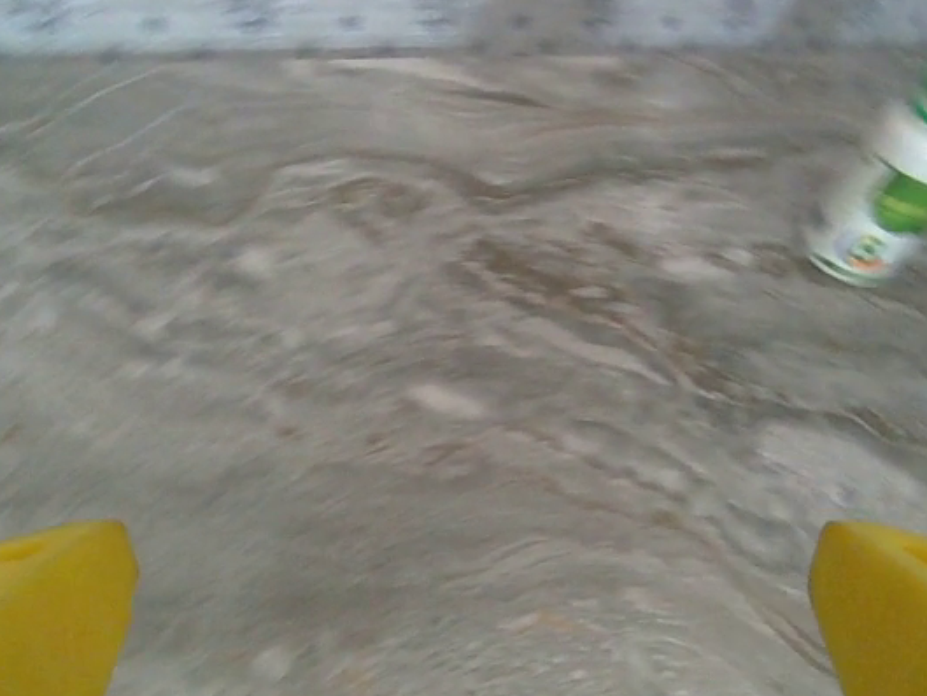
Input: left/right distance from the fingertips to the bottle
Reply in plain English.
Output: The lateral move that lines the hand up with the bottle is 201 mm to the right.
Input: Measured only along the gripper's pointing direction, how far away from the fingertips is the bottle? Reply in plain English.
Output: The approach-axis offset between the TCP and the bottle is 241 mm.
